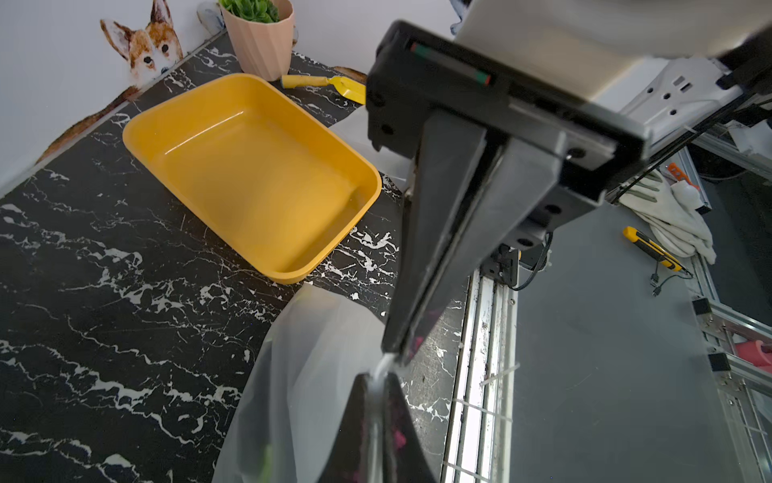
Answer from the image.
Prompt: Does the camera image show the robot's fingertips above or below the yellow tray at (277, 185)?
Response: Below.

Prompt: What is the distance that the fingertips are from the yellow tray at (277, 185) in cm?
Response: Approximately 44.4 centimeters.

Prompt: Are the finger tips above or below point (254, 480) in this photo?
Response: Above.

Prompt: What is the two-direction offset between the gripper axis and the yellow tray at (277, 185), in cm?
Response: Left by 17.7 centimeters, down by 5.5 centimeters.

